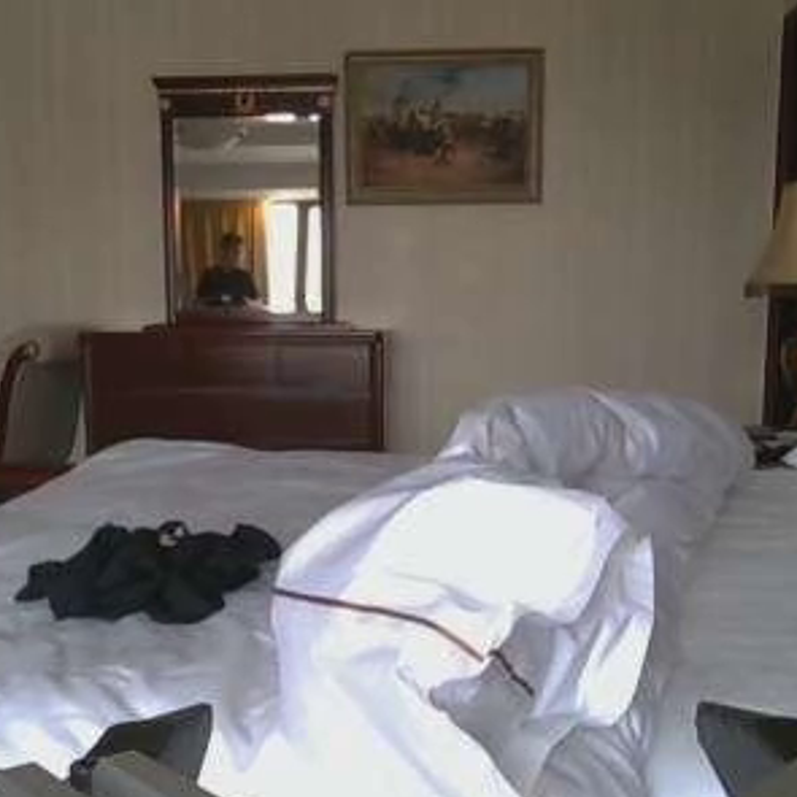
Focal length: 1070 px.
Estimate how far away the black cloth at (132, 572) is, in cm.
125.9
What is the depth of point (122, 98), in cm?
432.6
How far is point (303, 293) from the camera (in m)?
4.39
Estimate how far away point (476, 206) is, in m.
4.33
